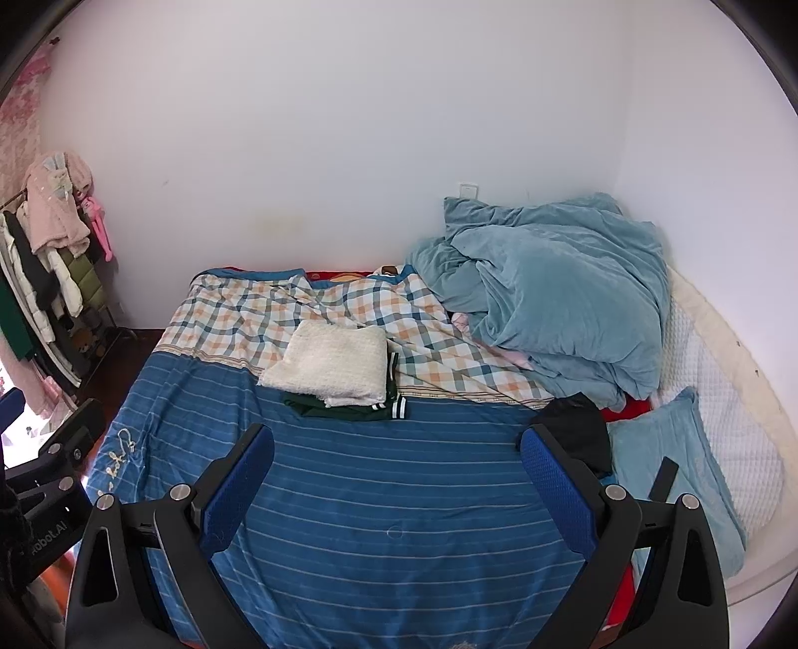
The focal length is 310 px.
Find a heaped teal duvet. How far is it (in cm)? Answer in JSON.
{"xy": [554, 299], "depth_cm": 88.2}
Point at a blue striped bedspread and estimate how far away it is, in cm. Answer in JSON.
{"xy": [389, 499], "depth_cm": 71.3}
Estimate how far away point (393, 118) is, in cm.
103.2
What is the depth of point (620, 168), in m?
1.107
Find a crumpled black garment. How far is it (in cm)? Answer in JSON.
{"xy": [581, 429], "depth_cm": 80.4}
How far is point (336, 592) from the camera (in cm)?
51.3
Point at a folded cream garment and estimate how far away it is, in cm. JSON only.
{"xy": [328, 367], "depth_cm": 94.9}
